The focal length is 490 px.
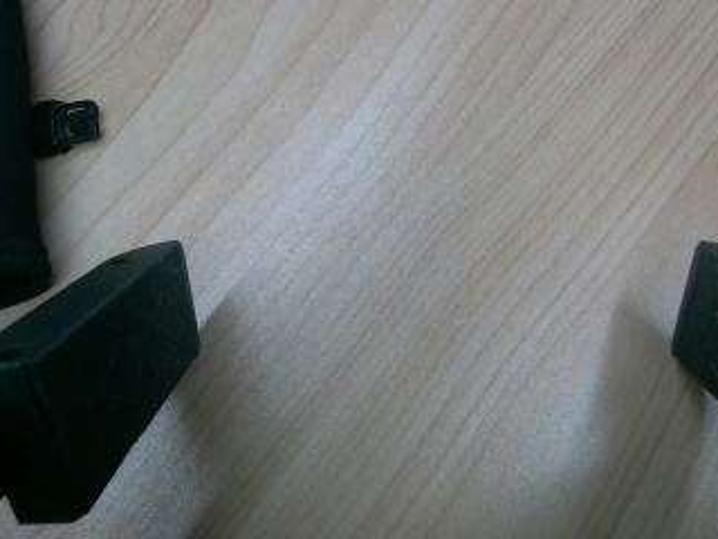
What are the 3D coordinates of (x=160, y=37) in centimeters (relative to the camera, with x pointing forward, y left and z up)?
(13.1, 5.1, 6.0)

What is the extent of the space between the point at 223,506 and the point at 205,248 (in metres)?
0.051

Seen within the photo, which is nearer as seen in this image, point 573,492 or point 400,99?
point 573,492

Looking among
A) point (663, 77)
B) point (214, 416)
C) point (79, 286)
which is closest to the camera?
point (79, 286)

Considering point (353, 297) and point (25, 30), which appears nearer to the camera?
point (353, 297)

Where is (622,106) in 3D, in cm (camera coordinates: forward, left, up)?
(11.3, -6.4, 4.0)

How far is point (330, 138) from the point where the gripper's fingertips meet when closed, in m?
0.042

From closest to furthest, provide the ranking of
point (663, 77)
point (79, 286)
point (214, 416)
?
point (79, 286) → point (214, 416) → point (663, 77)

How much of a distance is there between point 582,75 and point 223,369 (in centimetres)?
10.8

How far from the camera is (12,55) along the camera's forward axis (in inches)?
4.78

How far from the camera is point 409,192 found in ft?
0.353

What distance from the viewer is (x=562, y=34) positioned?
0.403 feet

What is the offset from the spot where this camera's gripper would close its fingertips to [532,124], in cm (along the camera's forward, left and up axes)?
(0.2, -2.2, 3.6)

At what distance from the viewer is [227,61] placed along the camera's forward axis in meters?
0.126

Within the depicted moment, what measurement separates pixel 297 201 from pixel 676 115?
3.64 inches

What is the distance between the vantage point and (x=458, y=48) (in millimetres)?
123

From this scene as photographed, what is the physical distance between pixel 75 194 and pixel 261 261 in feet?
0.152

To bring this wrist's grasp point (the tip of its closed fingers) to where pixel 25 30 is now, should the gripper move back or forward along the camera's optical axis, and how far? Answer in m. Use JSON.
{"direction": "forward", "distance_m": 0.022}

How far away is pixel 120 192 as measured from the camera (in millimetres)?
113

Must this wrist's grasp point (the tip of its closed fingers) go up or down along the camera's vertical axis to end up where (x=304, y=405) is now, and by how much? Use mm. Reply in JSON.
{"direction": "down", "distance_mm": 23}

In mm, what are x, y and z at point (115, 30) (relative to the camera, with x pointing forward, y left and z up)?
(133, 63, 63)

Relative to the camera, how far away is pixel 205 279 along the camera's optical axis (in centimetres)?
10.4

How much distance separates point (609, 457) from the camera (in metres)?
0.084

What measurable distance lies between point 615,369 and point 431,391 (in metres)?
0.036

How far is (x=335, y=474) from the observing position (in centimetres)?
8.7

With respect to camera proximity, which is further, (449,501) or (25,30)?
(25,30)

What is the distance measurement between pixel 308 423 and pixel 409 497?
0.88 inches
